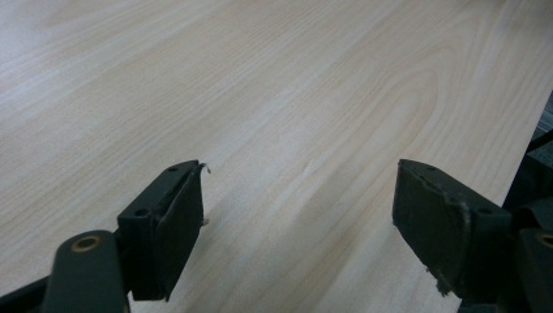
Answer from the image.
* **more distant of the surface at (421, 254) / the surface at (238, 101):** the surface at (238, 101)
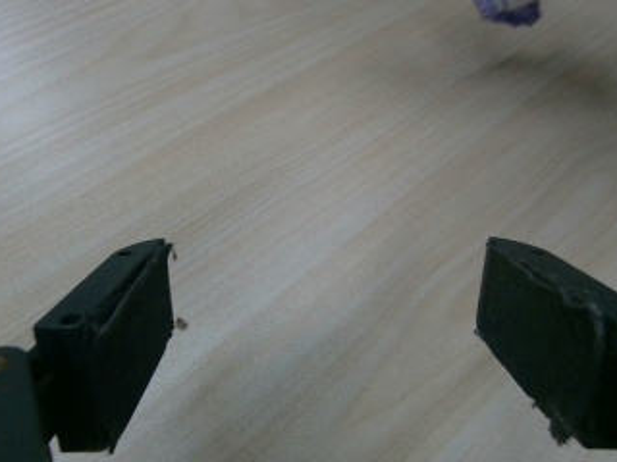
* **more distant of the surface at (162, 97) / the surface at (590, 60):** the surface at (590, 60)
